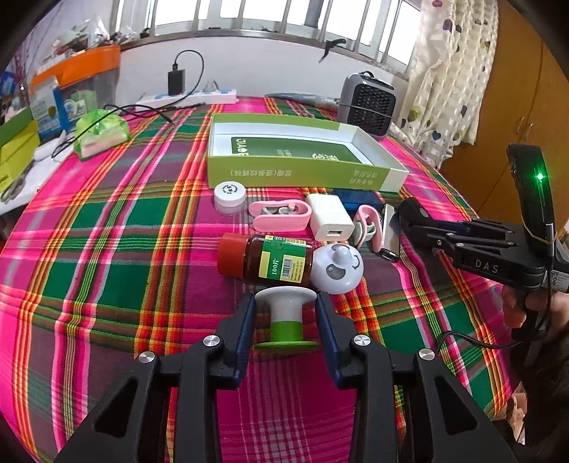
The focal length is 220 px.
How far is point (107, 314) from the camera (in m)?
0.104
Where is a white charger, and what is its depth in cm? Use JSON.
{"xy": [329, 221], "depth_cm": 16.7}
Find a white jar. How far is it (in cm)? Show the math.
Position in the image: (229, 196)
Endpoints: (213, 198), (246, 198)
Span in pixels = 246 - 213 = 33 px
Actual span ≈ 2.7 cm
Depth = focal length * actual span / span in pixels = 220 * 2.7 / 33 = 18.0 cm
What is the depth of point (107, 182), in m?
0.187
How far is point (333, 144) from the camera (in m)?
0.324
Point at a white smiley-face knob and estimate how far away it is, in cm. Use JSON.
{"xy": [338, 269], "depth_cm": 13.7}
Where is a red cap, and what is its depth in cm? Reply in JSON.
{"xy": [232, 256], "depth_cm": 12.4}
